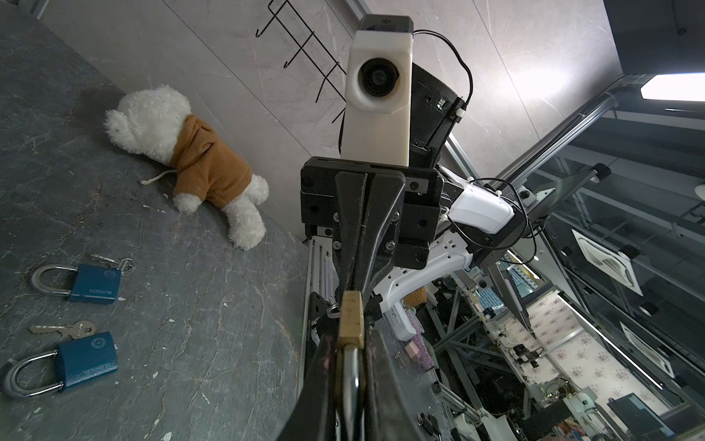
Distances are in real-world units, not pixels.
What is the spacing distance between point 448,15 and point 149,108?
637 mm

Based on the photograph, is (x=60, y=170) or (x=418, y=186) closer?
(x=418, y=186)

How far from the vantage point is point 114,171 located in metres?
0.372

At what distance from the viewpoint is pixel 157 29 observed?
0.525 m

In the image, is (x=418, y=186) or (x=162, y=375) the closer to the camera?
(x=418, y=186)

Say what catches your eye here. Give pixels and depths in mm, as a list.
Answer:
- brass padlock (351, 318): 86 mm
- bright polished steel shackle (349, 375): 71 mm

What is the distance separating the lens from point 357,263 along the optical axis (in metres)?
0.119

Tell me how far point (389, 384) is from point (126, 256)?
1.254 feet

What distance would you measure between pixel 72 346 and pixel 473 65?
0.813 meters

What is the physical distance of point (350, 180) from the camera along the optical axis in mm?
154

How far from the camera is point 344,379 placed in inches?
2.79

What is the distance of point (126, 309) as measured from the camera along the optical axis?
0.900 feet

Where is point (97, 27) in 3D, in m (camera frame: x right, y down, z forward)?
(-0.529, -0.352, 0.511)

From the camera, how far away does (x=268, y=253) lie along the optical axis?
54.5 cm

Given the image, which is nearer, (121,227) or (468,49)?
(121,227)

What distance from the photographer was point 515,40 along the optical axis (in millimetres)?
604

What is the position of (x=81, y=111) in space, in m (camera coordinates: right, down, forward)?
(-0.437, -0.147, 0.397)

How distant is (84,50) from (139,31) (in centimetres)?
12.1
